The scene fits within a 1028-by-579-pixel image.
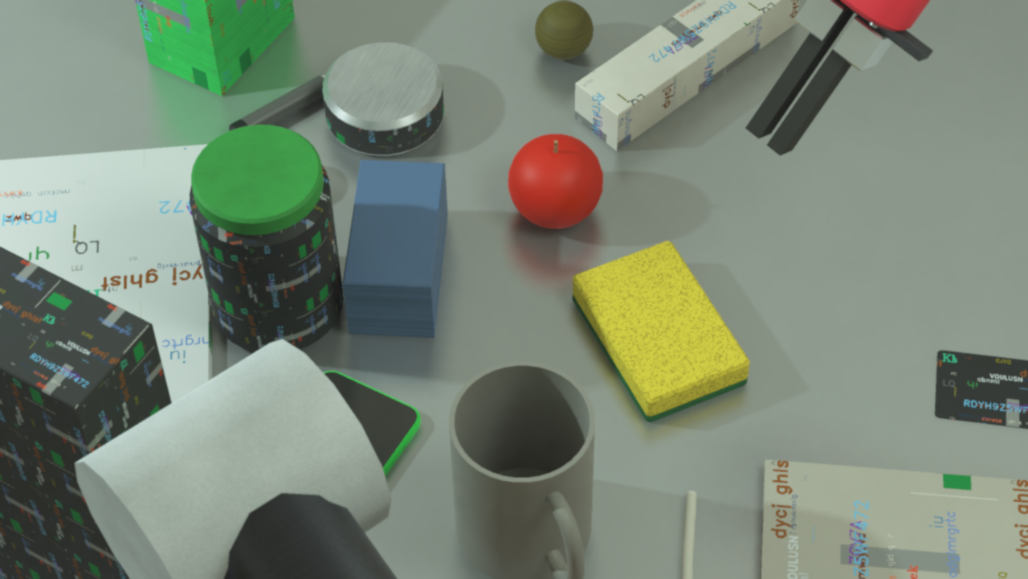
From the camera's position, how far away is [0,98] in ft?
4.948

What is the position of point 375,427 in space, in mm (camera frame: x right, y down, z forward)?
(-88, 87, 1317)

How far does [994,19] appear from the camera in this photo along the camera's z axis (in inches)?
60.86

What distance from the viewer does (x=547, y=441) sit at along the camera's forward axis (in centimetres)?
127.3

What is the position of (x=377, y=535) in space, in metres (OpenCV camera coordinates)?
(-0.084, 0.151, 1.278)

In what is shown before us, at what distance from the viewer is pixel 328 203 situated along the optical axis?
1292 mm

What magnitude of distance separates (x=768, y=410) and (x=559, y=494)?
0.682ft

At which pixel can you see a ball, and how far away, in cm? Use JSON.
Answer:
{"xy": [564, 30], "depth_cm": 149.3}

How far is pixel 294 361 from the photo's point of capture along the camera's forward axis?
2.093ft

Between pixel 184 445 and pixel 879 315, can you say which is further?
pixel 879 315

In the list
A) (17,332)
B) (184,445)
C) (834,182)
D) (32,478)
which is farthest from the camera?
(834,182)

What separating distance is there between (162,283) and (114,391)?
0.372m

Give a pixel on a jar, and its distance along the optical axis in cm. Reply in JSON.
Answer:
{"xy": [267, 237], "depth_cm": 126.9}

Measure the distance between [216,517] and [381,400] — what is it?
2.358 feet

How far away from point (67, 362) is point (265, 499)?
0.421 metres

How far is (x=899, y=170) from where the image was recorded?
145.6 centimetres

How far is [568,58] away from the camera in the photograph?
1511mm

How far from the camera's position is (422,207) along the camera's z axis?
1367 millimetres
